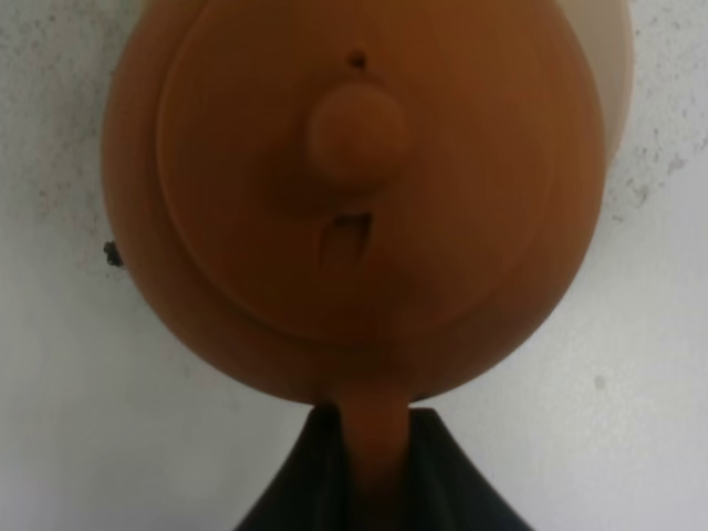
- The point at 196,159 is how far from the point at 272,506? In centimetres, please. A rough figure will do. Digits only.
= 5
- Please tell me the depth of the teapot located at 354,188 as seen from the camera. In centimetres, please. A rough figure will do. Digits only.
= 10
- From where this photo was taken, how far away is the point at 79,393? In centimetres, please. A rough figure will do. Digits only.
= 17
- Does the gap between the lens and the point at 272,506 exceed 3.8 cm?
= yes
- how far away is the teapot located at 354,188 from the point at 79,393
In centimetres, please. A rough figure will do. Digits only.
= 11
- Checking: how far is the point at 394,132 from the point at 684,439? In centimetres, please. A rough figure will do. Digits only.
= 13
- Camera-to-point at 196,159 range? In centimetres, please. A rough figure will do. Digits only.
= 10
